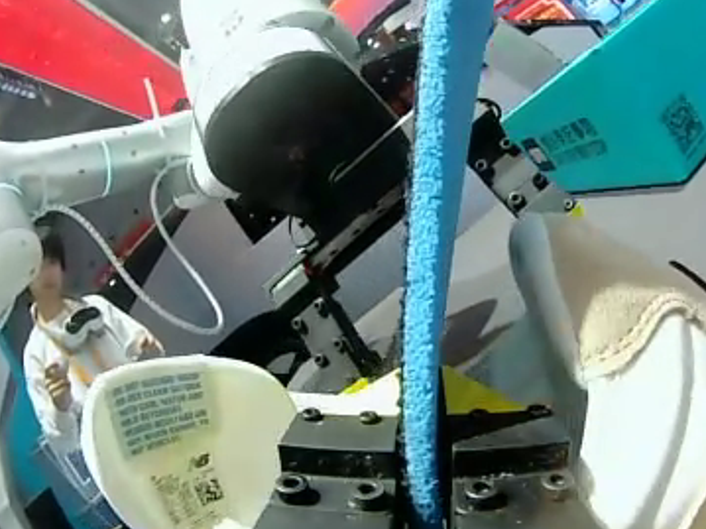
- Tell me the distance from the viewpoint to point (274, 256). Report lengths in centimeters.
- 266.3 centimeters.
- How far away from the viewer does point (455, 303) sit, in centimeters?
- 52.2 centimeters.
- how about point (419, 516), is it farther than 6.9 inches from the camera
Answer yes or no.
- No.
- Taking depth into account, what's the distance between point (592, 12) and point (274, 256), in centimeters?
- 656.5 centimeters.
